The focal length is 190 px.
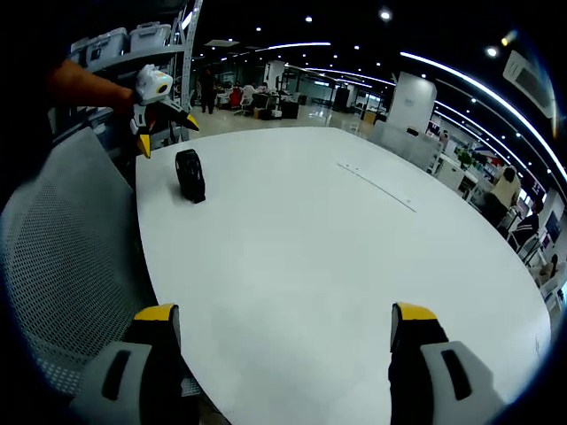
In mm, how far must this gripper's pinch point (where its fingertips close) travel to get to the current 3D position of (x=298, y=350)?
93

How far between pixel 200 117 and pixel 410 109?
19.599 feet

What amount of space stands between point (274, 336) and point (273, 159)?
47.2 cm

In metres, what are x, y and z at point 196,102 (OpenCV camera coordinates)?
(-2.987, -3.865, 4.776)

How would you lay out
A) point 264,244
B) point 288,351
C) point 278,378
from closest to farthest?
1. point 278,378
2. point 288,351
3. point 264,244

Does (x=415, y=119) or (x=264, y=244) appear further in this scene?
(x=415, y=119)

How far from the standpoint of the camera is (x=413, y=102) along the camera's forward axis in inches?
150.88

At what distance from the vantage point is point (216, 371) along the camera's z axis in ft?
0.443

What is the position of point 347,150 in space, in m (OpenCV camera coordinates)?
(0.267, -0.304, 0.754)

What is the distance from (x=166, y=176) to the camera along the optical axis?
0.399 meters

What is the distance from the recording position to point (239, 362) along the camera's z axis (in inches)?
5.85

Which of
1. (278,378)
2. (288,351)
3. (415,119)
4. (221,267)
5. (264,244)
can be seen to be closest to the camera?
(278,378)

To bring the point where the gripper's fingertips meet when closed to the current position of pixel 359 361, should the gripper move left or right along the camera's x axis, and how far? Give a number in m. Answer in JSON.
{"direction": "right", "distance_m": 0.080}

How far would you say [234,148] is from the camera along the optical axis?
578 millimetres

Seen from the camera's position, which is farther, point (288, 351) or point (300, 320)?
point (300, 320)

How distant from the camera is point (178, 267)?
22.3cm

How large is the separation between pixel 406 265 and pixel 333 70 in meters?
7.183

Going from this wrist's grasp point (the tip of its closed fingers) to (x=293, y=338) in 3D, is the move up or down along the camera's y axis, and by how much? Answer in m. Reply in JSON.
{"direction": "down", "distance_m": 0.072}

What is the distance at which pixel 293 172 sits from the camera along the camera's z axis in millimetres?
489

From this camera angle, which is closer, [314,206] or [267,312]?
[267,312]

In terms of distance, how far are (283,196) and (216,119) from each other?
455.2 centimetres

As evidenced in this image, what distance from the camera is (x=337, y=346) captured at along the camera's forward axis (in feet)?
0.575

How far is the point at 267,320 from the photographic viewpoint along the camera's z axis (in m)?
0.193

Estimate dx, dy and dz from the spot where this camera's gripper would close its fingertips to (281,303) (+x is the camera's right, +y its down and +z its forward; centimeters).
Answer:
(-1.1, 4.1, 8.7)

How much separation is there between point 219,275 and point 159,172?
14.74 inches

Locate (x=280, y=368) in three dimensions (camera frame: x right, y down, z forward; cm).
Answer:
(-0.7, 15.6, 15.0)

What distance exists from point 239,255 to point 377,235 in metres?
0.259
